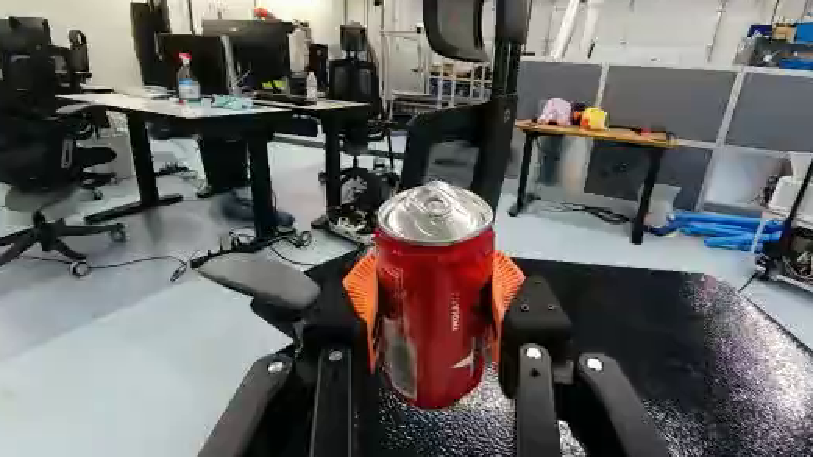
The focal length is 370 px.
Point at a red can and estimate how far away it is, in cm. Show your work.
Position in the image: (436, 318)
Edges: (434, 181), (434, 407)
Size in the image = 407 − 181 = 226 px
Actual size ≈ 11.0 cm
Distance from the camera = focal length × actual size / size in the image = 370 × 11.0 / 226 = 18.0 cm
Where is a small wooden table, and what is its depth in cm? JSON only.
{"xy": [587, 134], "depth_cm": 246.5}
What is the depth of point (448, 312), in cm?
16.4
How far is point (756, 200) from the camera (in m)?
2.685
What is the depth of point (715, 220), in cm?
268.6
